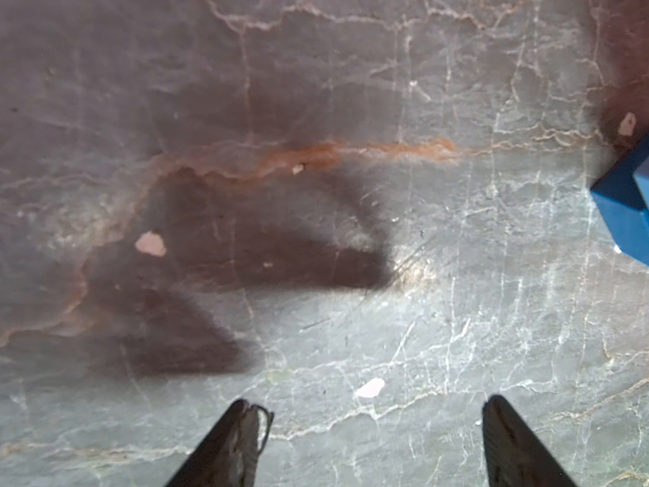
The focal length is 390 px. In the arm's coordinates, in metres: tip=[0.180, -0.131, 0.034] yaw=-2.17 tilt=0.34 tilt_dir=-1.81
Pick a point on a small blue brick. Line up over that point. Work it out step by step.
Small blue brick: pixel (614, 193)
Going straight down, the gripper lands at: (343, 347)
Offset right in the image ≈ 0.087 m
Offset up in the image ≈ 0.040 m
Image right, in the arm's axes = (cos(yaw), sin(yaw)) = (cos(-2.17), sin(-2.17)) = (-0.564, -0.826)
Image up, in the arm's axes = (-sin(yaw), cos(yaw)) = (0.826, -0.564)
Move = offset right * image right + offset up * image up = 0.087 * (-0.564, -0.826) + 0.040 * (0.826, -0.564) = (-0.016, -0.094) m
Goal = tip + move = (0.180, -0.131) + (-0.016, -0.094) = (0.164, -0.225) m
Distance to move = sqrt((-0.016)^2 + (-0.094)^2) = 0.095 m
Lined up already (within 0.02 m)? 0.095 >= 0.02, so no
